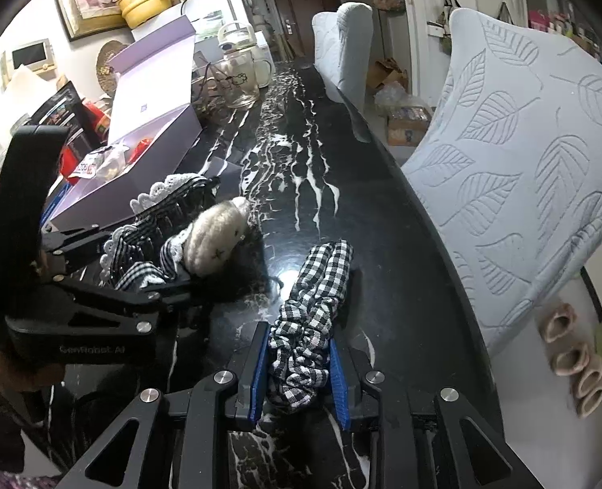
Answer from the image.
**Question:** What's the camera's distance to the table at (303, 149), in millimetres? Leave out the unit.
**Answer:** 264

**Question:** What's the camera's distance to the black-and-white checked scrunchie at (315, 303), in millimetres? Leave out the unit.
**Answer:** 114

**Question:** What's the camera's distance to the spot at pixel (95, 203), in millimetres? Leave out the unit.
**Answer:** 236

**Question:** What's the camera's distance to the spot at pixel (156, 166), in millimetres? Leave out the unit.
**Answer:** 266

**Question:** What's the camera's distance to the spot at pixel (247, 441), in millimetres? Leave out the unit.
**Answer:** 96

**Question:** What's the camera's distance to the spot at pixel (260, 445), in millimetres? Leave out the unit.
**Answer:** 94

